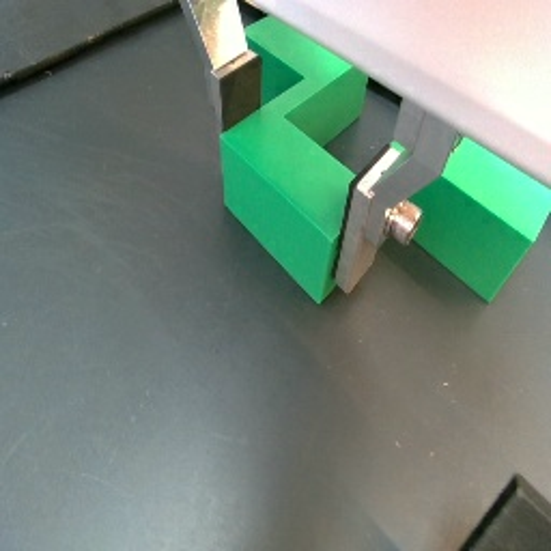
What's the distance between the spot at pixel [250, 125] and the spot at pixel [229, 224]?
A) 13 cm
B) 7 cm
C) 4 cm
C) 4 cm
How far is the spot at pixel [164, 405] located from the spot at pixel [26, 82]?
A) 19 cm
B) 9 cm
A) 19 cm
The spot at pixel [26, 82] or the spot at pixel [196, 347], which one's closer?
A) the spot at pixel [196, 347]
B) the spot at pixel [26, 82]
A) the spot at pixel [196, 347]
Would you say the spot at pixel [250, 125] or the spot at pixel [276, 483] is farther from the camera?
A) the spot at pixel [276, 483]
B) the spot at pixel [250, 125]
B) the spot at pixel [250, 125]
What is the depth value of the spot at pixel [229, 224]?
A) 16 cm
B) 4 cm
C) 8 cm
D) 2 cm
A) 16 cm
